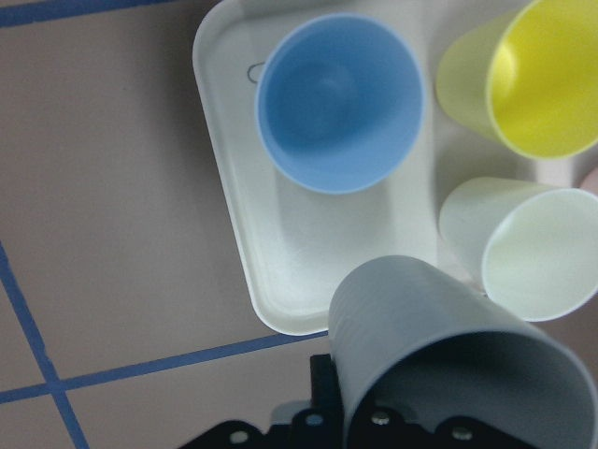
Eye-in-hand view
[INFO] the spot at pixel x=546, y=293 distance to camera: 0.271 m
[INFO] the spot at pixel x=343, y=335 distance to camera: 0.151 m
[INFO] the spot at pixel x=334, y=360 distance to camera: 0.152 m
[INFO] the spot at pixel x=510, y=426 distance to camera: 0.147 m
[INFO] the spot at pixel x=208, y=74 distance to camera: 0.269 m
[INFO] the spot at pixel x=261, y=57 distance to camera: 0.268 m
